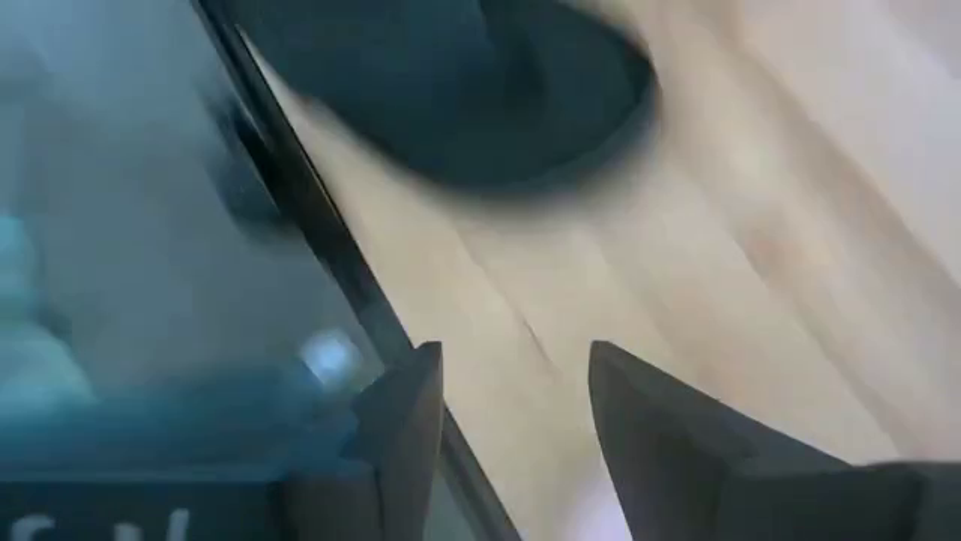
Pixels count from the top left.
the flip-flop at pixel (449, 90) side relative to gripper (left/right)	left
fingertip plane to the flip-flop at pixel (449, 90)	13 cm
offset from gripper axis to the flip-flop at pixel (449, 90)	left 2 cm, then up 6 cm
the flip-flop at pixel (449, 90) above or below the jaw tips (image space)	above
